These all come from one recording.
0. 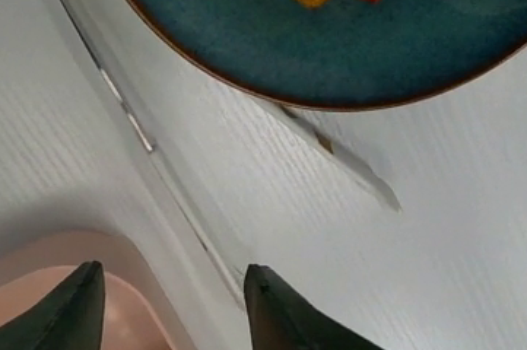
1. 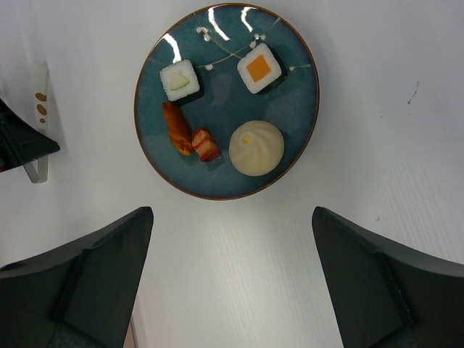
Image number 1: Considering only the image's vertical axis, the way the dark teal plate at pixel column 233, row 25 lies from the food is up.
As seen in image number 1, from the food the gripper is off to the left.
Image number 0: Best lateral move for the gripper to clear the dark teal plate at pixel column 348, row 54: left.
